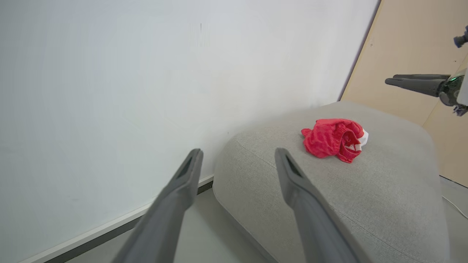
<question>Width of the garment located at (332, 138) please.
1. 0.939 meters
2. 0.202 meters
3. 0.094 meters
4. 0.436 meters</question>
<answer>3. 0.094 meters</answer>
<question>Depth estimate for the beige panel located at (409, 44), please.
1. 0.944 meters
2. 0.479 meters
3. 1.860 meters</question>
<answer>1. 0.944 meters</answer>
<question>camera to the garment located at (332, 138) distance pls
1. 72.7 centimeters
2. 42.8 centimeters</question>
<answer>2. 42.8 centimeters</answer>
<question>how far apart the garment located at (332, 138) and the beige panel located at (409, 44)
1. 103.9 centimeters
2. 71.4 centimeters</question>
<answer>1. 103.9 centimeters</answer>
